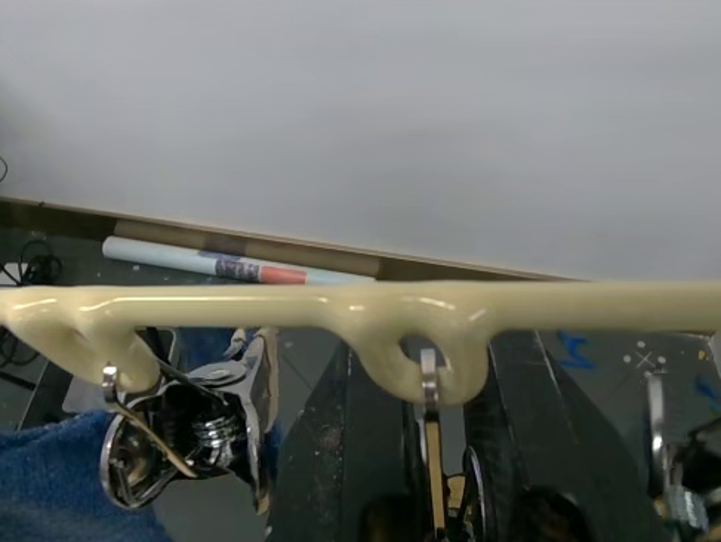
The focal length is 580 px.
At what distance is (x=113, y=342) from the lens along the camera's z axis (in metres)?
0.075

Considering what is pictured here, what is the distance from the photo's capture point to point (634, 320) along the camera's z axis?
0.217ft

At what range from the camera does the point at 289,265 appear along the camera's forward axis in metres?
1.132

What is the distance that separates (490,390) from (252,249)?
1.121 meters

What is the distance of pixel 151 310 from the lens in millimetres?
73

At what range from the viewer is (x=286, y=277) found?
111.3cm

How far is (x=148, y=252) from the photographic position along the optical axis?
1.192m

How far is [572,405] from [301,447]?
33 millimetres

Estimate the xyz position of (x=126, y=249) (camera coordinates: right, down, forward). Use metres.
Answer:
(-0.482, -0.044, 1.206)

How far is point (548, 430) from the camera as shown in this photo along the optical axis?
65 mm

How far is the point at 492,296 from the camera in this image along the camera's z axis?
0.067 m

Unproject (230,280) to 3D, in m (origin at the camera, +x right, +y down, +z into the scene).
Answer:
(-0.254, 0.019, 1.144)

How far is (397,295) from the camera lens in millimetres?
68

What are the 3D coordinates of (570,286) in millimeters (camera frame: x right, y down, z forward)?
(25, 2, 68)
